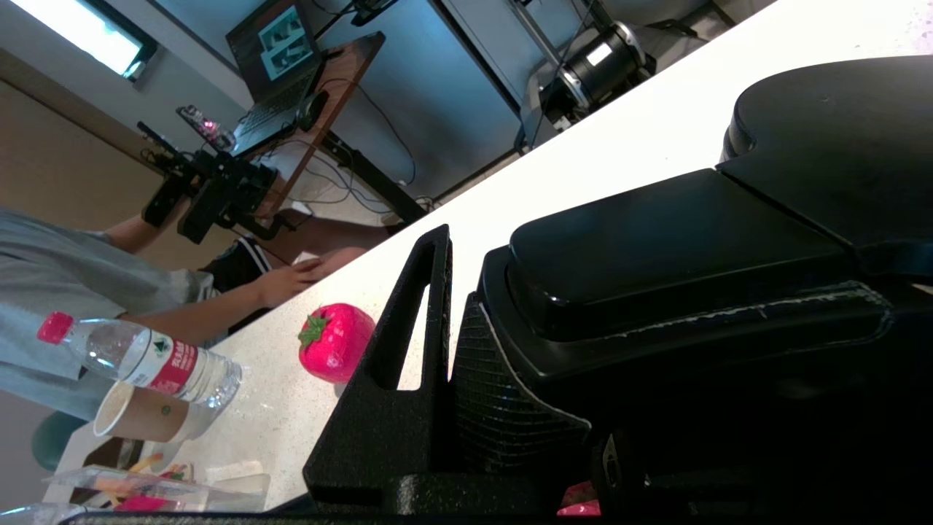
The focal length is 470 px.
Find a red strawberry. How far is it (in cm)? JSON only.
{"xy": [338, 327], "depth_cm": 43.7}
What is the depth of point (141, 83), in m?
3.465
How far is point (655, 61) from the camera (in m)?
1.289
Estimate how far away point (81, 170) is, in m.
2.436
